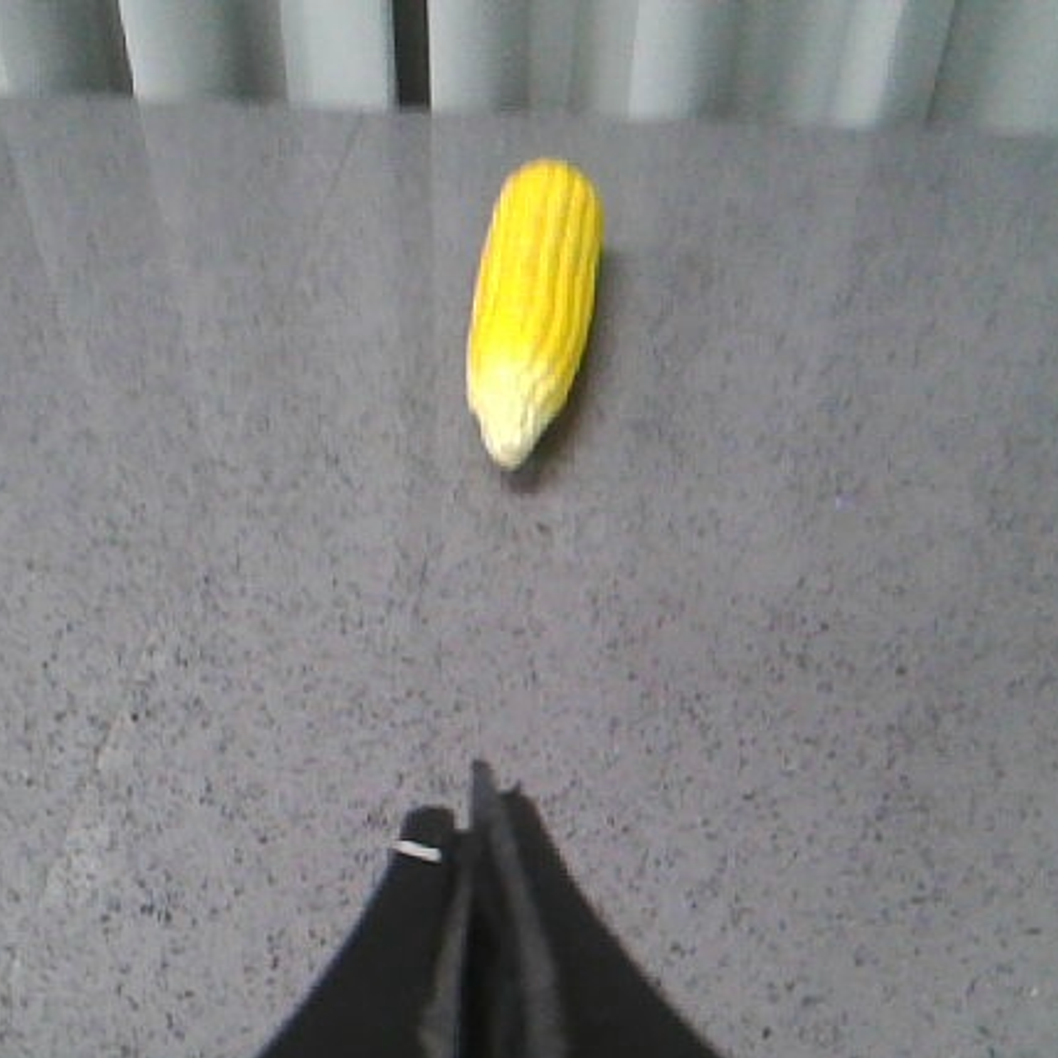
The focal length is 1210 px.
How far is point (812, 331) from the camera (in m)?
0.51
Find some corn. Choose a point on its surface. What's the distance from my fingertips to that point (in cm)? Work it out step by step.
Where the fingertips would meet: at (484, 896), depth ≈ 11.7 cm
Corn: at (546, 233), depth ≈ 48.4 cm
Ahead = object depth - fingertip depth = 48.4 - 11.7 = 36.7 cm
Right of the fingertips ≈ 3.4 cm
Down from the fingertips ≈ -16.3 cm
Total distance = sqrt(ahead^2 + right^2 + down^2) = sqrt(36.7^2 + 3.4^2 + (-16.3)^2) = 40.3 cm
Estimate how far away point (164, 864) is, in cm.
32.7
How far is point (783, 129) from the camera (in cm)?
65.7
